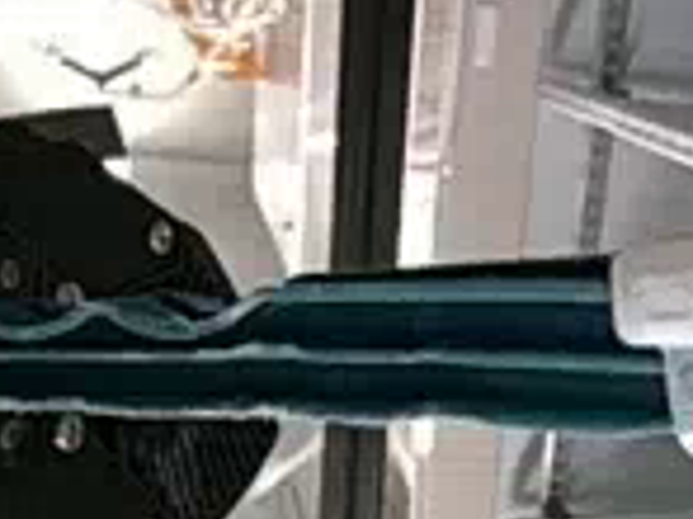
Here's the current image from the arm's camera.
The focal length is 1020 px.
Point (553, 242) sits 62.7 centimeters from the camera.
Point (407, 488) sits 65.9 centimeters from the camera.
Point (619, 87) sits 59.8 centimeters from the camera.
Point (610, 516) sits 67.6 centimeters from the camera.
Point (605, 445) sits 67.0 centimeters from the camera.
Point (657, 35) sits 59.6 centimeters from the camera.
